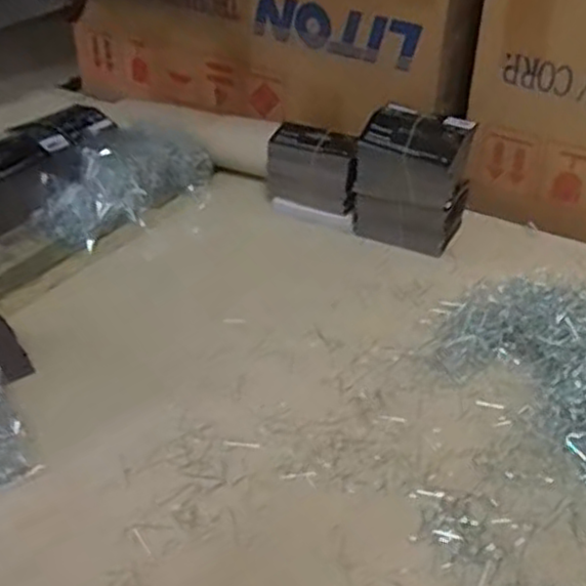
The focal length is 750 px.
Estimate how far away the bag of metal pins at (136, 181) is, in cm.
85.1
